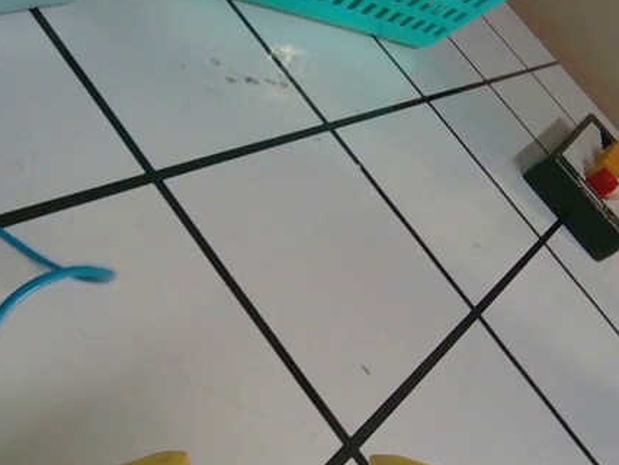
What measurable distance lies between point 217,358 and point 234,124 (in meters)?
0.10

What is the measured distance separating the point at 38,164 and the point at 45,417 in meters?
0.07

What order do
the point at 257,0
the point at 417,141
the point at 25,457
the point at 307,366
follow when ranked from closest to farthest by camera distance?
1. the point at 25,457
2. the point at 307,366
3. the point at 257,0
4. the point at 417,141

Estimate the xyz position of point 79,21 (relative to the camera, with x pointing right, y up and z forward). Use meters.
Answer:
(-0.079, 0.072, 0.196)

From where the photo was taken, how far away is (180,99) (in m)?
0.20

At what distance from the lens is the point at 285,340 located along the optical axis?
170mm

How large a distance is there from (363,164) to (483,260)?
71 millimetres

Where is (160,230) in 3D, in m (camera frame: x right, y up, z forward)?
(-0.044, 0.001, 0.166)

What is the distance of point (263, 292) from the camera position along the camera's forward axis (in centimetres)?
17.6

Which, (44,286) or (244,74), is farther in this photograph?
(244,74)

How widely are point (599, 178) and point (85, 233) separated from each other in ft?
1.03

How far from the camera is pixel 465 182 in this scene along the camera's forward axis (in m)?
0.30

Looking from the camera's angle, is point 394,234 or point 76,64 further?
point 394,234

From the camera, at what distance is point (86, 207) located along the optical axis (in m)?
0.15

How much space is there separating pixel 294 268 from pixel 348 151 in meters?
0.08

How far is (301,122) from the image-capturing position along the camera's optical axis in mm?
243

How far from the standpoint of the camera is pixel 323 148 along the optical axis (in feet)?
0.79

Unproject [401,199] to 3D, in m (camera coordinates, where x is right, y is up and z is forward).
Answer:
(0.040, 0.014, 0.255)

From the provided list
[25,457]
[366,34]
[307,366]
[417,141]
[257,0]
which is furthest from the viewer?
[366,34]

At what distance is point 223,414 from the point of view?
5.64 inches

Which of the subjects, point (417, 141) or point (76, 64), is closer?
point (76, 64)

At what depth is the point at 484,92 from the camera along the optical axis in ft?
1.30

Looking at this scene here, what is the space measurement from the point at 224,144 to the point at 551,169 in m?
0.22
